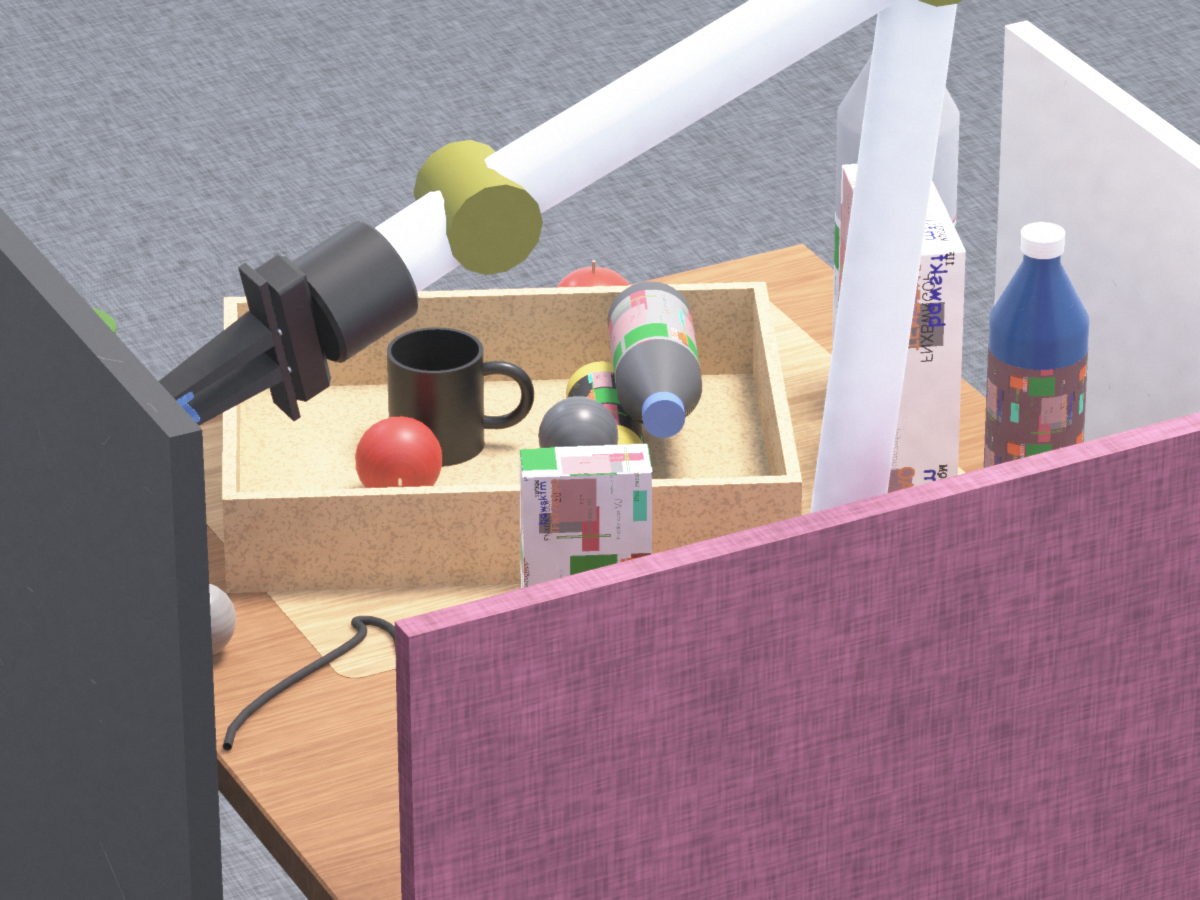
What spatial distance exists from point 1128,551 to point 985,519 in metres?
0.118

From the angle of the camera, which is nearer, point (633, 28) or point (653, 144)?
point (653, 144)

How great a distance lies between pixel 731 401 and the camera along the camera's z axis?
3942 millimetres

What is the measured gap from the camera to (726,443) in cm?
388.6

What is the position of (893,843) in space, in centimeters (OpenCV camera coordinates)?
(18.6, 24.9, 338.0)

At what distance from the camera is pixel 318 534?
3.690 metres

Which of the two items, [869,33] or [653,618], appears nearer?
[653,618]

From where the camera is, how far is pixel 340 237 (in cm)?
323.6

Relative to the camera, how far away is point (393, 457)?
3774 millimetres

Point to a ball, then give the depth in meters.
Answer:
(577,424), 3.734 meters

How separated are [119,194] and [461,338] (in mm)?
2177

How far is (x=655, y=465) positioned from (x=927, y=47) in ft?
2.230

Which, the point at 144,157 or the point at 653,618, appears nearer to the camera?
the point at 653,618

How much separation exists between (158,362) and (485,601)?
2523mm

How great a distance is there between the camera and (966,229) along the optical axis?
5.915m

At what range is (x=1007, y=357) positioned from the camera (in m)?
3.716

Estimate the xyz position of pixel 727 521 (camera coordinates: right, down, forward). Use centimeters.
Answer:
(8.8, 5.0, 370.3)

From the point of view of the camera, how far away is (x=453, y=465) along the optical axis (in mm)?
3859
